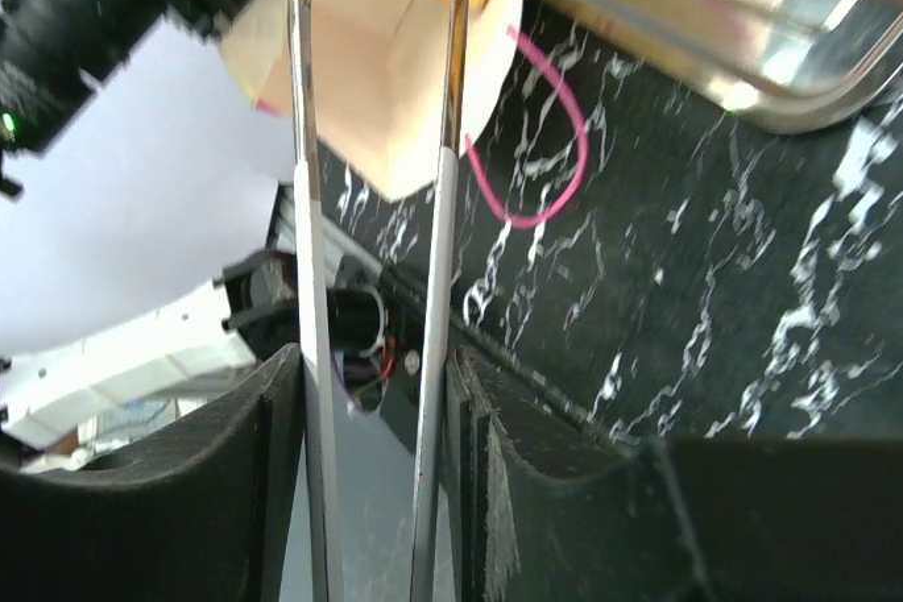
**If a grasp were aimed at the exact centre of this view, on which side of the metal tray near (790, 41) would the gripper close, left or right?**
Left

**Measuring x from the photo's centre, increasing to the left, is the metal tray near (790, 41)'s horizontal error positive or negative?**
Negative

